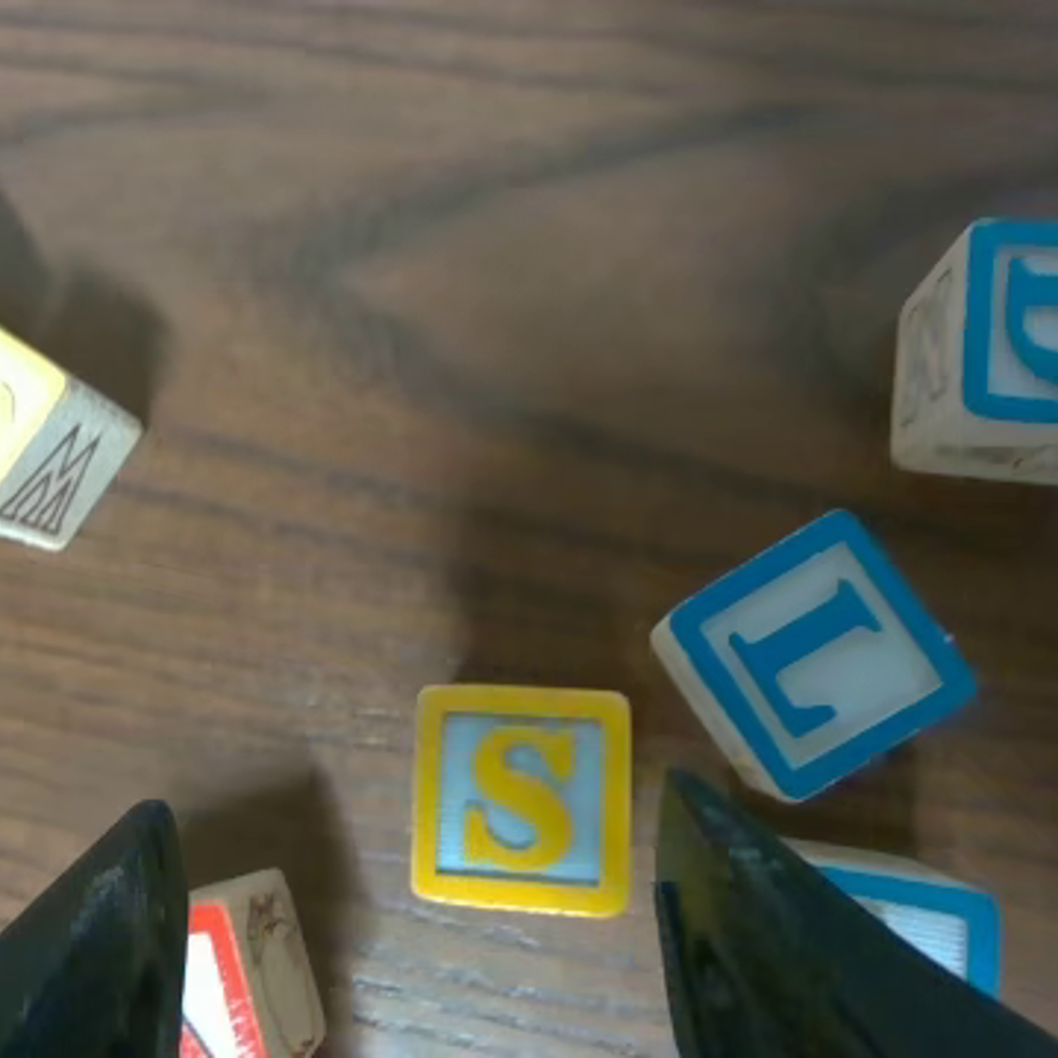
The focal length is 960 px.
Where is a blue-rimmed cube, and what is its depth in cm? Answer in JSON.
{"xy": [815, 662], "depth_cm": 12.8}
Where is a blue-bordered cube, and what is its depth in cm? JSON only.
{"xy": [938, 912], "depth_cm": 12.0}
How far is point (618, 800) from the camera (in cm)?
13.0
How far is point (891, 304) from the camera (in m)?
0.166
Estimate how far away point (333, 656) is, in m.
0.172
